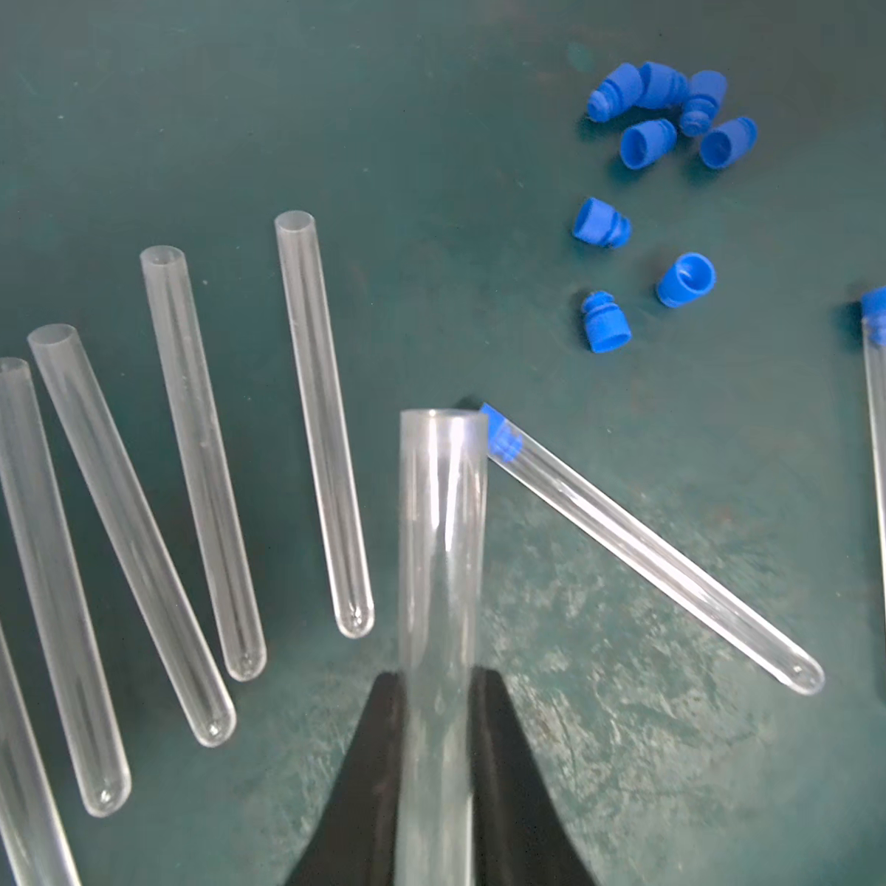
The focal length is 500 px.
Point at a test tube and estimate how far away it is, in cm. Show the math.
Position in the image: (297, 238)
Edge pixels: (292, 210), (358, 637)
Span in the image = √((358 − 292)² + (637 − 210)²) = 432 px
Physical span ≈ 15.7 cm
Depth = focal length × physical span ÷ span in the image = 500 × 15.7 ÷ 432 = 18.2 cm
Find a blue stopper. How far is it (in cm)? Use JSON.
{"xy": [690, 278], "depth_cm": 19.8}
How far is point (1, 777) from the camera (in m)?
0.164
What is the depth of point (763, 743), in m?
0.187
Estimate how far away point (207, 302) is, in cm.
19.1
